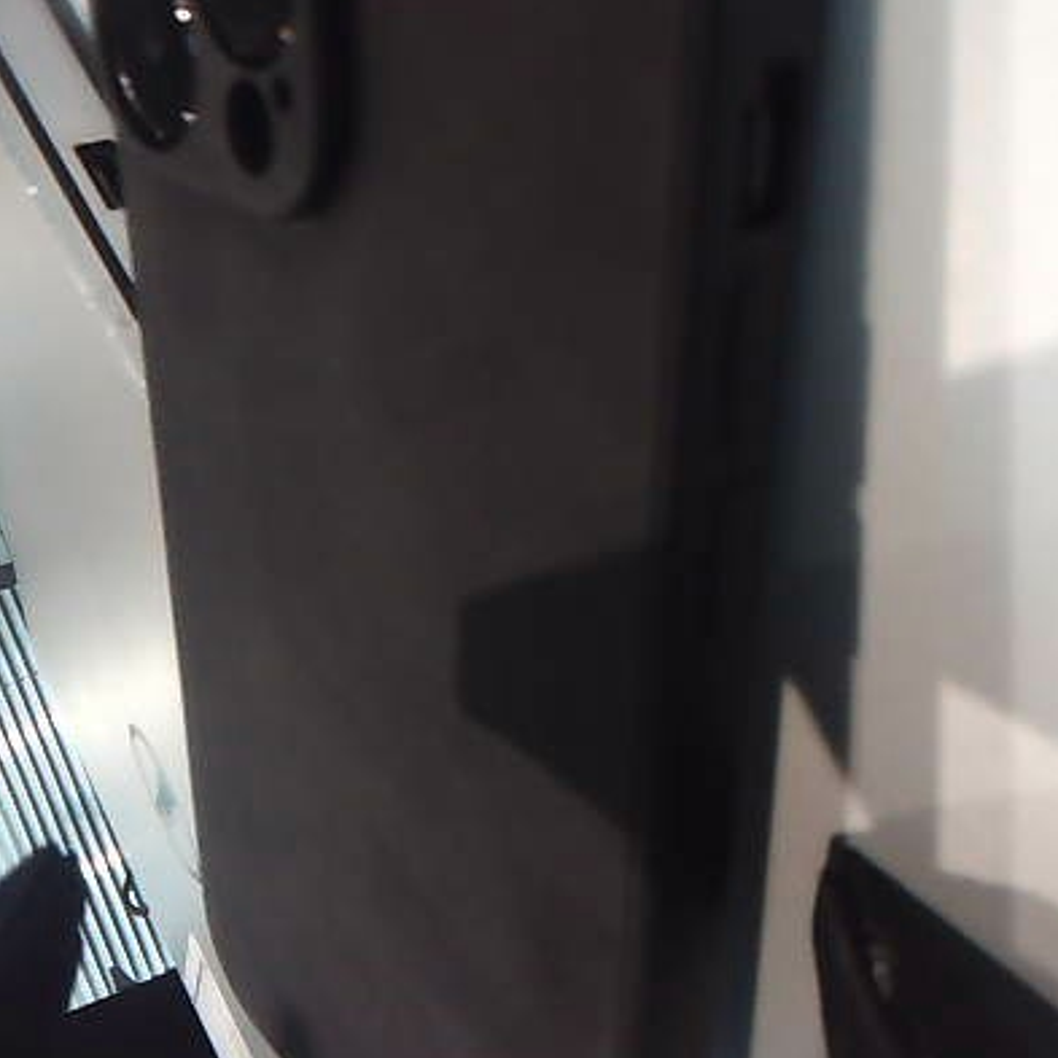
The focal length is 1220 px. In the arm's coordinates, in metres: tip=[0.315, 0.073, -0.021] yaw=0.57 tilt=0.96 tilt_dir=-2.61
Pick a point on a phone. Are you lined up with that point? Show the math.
Phone: at (461, 273)
Where the gripper would land, going straight down: (539, 850)
Offset right in the picture ≈ -0.014 m
Offset up in the picture ≈ 0.045 m
Picture right, in the arm's axes = (cos(yaw), sin(yaw)) = (cos(0.57), sin(0.57)) = (0.842, 0.540)
Picture up, in the arm's axes = (-sin(yaw), cos(yaw)) = (-0.540, 0.842)
Move = offset right × picture right + offset up × picture up = -0.014 × (0.842, 0.540) + 0.045 × (-0.540, 0.842) = (-0.036, 0.030) m
Target = tip + move = (0.315, 0.073) + (-0.036, 0.030) = (0.279, 0.103) m
Length of the move = √((-0.036)² + 0.030²) = 0.047 m
Lined up (within 0.02 m)? 0.047 ≥ 0.02, so no
